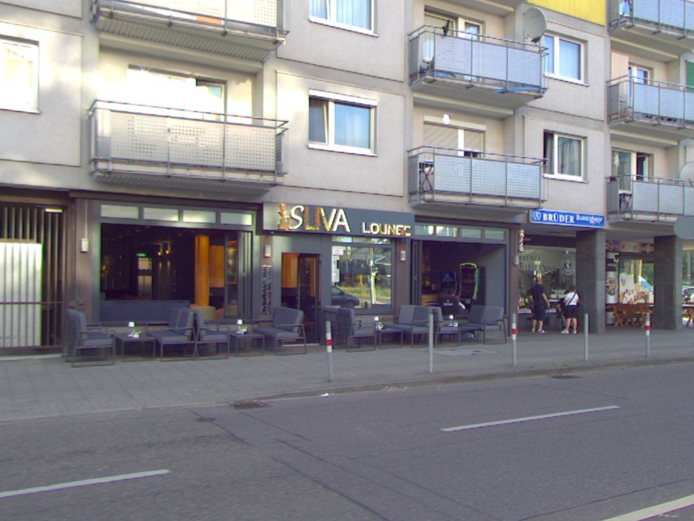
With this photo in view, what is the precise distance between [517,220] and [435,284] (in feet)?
11.0

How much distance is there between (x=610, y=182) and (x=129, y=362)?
596 inches

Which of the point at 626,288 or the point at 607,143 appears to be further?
the point at 626,288

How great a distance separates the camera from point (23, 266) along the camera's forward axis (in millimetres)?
12685

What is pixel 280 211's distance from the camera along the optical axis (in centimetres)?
1447

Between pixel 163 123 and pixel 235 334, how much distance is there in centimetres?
458

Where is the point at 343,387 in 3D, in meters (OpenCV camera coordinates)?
(-0.06, 1.89, 9.96)

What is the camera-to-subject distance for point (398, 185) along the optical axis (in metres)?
16.1

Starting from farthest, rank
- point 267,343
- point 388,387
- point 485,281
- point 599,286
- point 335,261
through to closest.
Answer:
point 599,286, point 485,281, point 335,261, point 267,343, point 388,387

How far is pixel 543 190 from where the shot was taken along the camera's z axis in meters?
18.6

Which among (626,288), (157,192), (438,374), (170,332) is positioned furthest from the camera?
(626,288)

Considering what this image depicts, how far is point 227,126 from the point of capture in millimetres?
13035

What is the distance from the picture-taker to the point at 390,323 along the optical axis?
50.6 ft

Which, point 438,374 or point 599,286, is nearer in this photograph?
point 438,374

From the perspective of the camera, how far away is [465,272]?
18.9 meters

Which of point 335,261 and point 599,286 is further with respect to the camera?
point 599,286

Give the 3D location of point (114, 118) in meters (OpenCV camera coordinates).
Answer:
(-4.35, -2.55, 12.11)

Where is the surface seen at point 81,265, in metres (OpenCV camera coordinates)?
(-5.20, 0.10, 12.66)

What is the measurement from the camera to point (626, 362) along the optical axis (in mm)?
13198

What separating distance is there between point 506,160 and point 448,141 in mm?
1856

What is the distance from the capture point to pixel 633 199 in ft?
64.0

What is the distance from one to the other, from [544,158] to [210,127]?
35.1 feet

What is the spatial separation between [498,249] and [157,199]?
31.7ft
